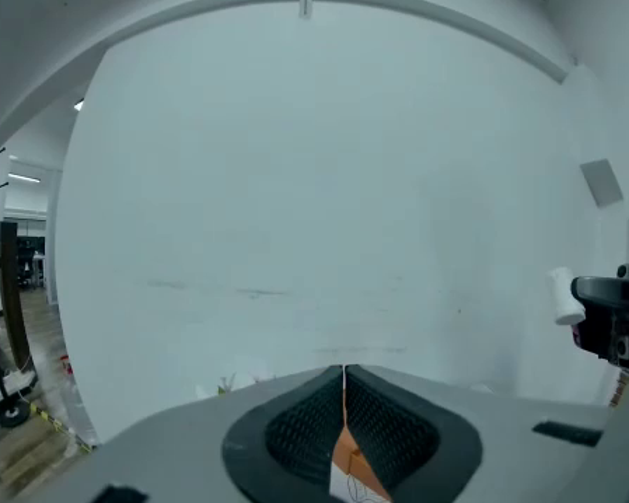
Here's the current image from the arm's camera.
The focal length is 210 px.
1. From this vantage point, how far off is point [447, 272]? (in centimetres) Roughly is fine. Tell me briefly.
52 centimetres.
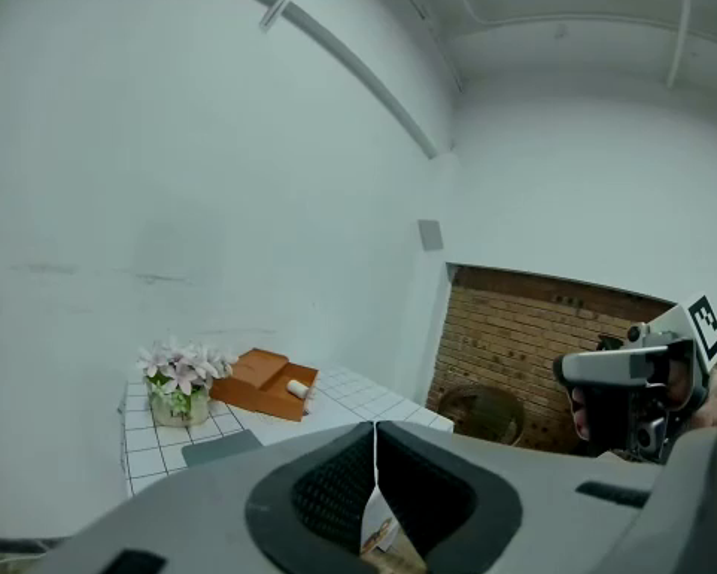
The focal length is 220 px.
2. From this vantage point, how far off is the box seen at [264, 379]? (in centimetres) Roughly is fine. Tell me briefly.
57 centimetres.
